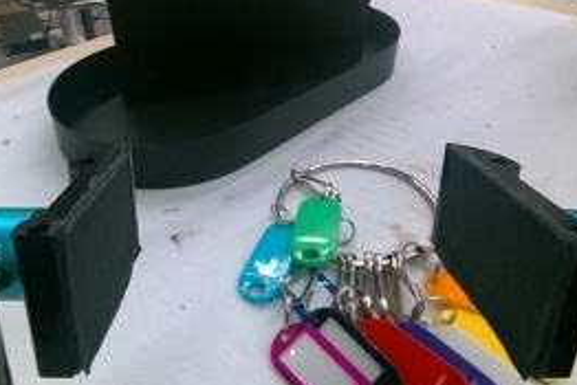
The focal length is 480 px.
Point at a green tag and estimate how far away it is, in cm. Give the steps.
Location: (313, 243)
Edge pixels: (294, 230), (338, 235)
Apparent span = √((338 − 294)² + (235 − 230)²) = 44 px
Physical span ≈ 2.1 cm
Depth = focal length × physical span / apparent span = 480 × 2.1 / 44 = 22.9 cm
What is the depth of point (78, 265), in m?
0.074
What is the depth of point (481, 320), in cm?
19.7
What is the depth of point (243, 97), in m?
0.362
